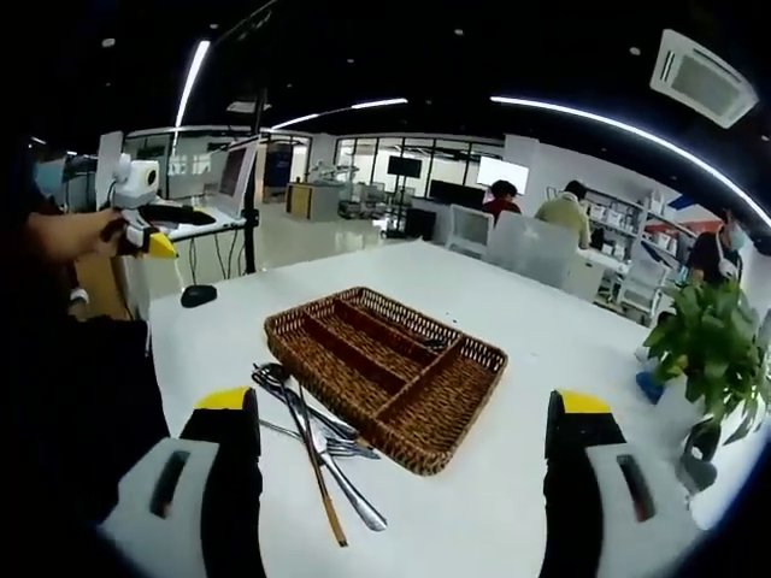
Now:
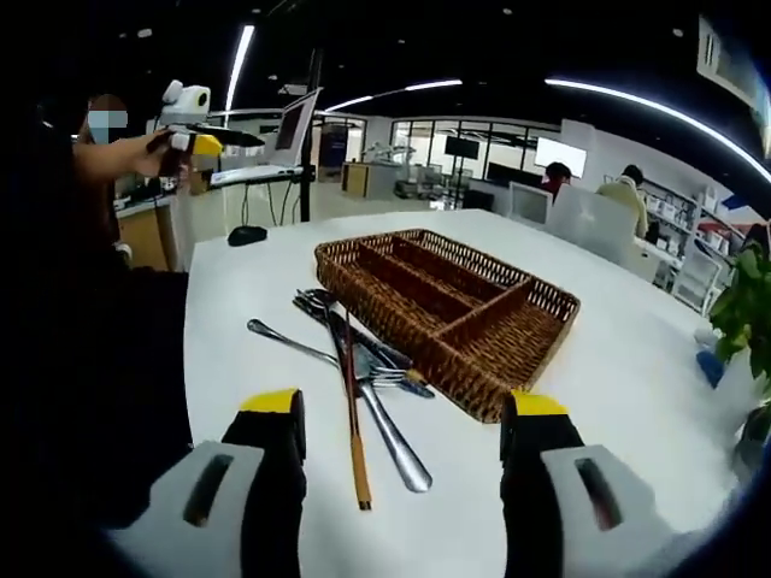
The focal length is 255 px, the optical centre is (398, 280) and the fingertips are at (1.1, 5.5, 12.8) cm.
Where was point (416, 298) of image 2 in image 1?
[357, 367]
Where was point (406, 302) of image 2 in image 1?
[349, 372]
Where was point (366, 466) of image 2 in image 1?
[338, 517]
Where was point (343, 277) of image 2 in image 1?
[293, 357]
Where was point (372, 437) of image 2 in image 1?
[337, 495]
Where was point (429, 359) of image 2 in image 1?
[372, 431]
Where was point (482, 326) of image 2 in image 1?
[416, 391]
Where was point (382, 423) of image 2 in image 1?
[343, 484]
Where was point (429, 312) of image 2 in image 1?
[370, 380]
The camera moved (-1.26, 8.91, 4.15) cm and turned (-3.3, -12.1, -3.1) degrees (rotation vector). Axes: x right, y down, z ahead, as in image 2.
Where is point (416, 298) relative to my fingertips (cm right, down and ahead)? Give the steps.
Same point in image 1: (357, 367)
Lens distortion: too large to triangulate
Depth ≈ 35.3 cm
Right of the camera = (x - centre x) * depth / focal length = (416 - 398) * 35.3 / 255 = 2.5 cm
Down from the camera = (y - centre y) * depth / focal length = (298 - 280) * 35.3 / 255 = 2.5 cm
Offset = (right, down, depth) - fingertips = (2.5, 2.5, 35.3) - (1.1, 5.5, 12.8) = (1.4, -3.0, 22.5) cm
Would the fingertips close on that exact spot? no
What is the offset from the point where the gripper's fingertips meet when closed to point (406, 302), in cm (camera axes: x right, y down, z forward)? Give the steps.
Same point in image 1: (349, 372)
Lens distortion: too large to triangulate
Depth ≈ 35.6 cm
Right of the camera = (x - centre x) * depth / focal length = (406 - 398) * 35.6 / 255 = 1.1 cm
Down from the camera = (y - centre y) * depth / focal length = (302 - 280) * 35.6 / 255 = 3.1 cm
Offset = (right, down, depth) - fingertips = (1.1, 3.1, 35.6) - (1.1, 5.5, 12.8) = (0.0, -2.4, 22.8) cm
Would the fingertips close on that exact spot? no
